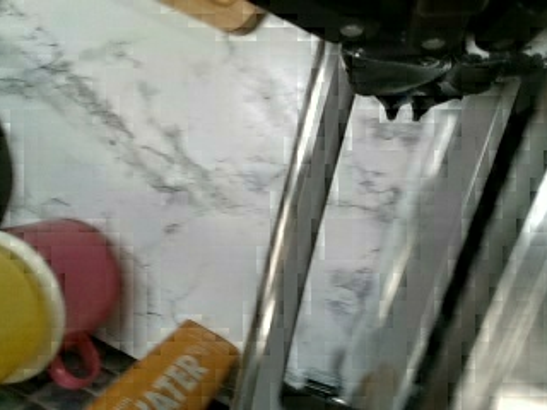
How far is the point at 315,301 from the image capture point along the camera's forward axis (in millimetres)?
412

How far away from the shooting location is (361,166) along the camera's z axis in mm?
385

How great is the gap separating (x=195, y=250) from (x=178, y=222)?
0.03 metres

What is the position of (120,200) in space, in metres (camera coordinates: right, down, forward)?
(-0.123, -0.004, 0.439)

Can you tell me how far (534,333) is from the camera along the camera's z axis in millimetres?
183

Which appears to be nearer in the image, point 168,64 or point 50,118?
point 168,64

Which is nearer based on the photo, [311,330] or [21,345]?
[21,345]

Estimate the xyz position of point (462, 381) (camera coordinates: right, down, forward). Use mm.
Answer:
(70, 65, 192)

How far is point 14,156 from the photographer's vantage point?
45.7 centimetres

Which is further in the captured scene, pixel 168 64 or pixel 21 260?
pixel 168 64

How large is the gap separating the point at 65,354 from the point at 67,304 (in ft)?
0.21

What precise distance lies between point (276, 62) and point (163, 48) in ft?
0.29

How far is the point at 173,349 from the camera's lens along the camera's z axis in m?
0.39

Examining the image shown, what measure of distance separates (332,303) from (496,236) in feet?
0.76

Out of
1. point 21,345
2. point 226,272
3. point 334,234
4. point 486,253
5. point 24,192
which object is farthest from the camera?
point 24,192

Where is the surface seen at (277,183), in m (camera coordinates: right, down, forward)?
(0.003, -0.016, 0.404)

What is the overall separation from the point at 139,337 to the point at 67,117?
191 mm

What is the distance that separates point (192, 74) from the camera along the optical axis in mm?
406

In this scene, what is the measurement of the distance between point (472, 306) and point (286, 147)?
229 millimetres

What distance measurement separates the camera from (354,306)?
0.40 metres

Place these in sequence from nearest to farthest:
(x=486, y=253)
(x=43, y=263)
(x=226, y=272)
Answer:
(x=486, y=253) < (x=43, y=263) < (x=226, y=272)

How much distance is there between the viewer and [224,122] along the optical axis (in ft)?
1.33

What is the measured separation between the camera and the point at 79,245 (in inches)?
16.18
